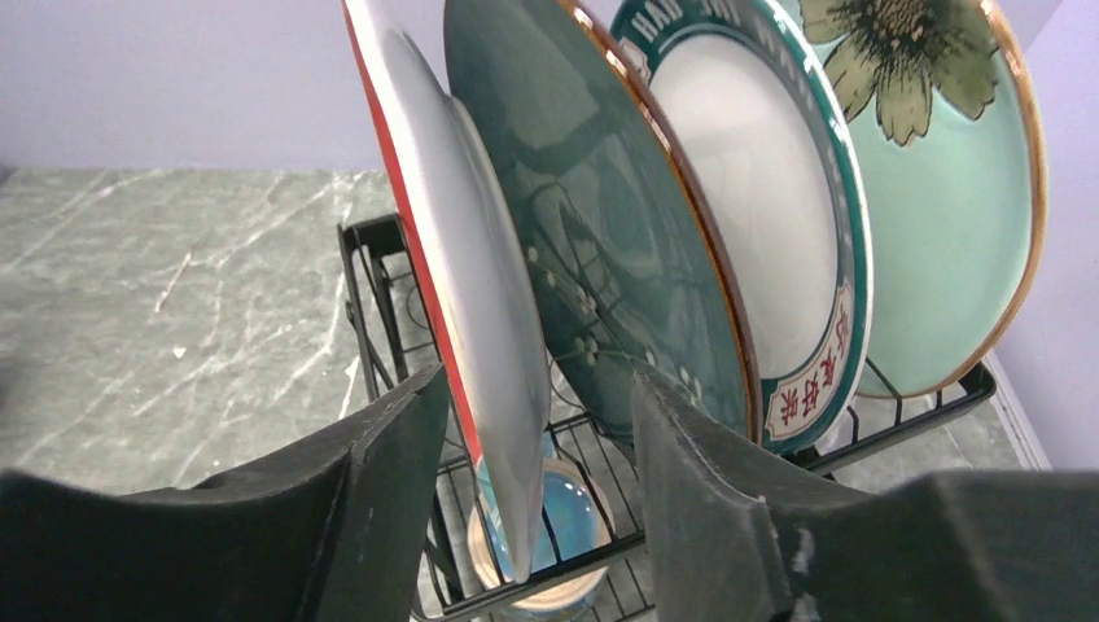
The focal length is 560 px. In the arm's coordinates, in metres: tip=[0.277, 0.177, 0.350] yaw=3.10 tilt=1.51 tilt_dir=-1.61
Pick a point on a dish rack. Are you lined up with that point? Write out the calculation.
Dish rack: at (578, 437)
Spot straight below the gripper: (538, 379)
Offset right in the picture: about 0.002 m
Offset up in the picture: about 0.133 m (measured parallel to the ground, though from here the point appears below the landing spot)
Picture right, in the arm's axes = (cos(yaw), sin(yaw)) = (cos(3.10), sin(3.10)) = (-0.999, 0.042)
Picture up, in the arm's axes = (-sin(yaw), cos(yaw)) = (-0.042, -0.999)
Move = offset right * picture right + offset up * picture up = 0.002 * (-0.999, 0.042) + 0.133 * (-0.042, -0.999) = (-0.008, -0.133) m
New position = tip + move = (0.277, 0.177) + (-0.008, -0.133) = (0.269, 0.044) m
Distance to move = sqrt((-0.008)^2 + (-0.133)^2) = 0.133 m
Lined up (within 0.02 m)? 0.133 >= 0.02, so no
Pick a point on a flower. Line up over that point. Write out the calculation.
Flower: at (918, 44)
Spot straight below the gripper: (538, 379)
Offset right in the picture: about 0.134 m
Offset up in the picture: about 0.120 m
Picture right, in the arm's axes = (cos(yaw), sin(yaw)) = (cos(3.10), sin(3.10)) = (-0.999, 0.042)
Picture up, in the arm's axes = (-sin(yaw), cos(yaw)) = (-0.042, -0.999)
Move = offset right * picture right + offset up * picture up = 0.134 * (-0.999, 0.042) + 0.120 * (-0.042, -0.999) = (-0.139, -0.114) m
New position = tip + move = (0.277, 0.177) + (-0.139, -0.114) = (0.138, 0.063) m
Distance to move = sqrt((-0.139)^2 + (-0.114)^2) = 0.180 m
Already lined up (within 0.02 m)? 0.180 >= 0.02, so no
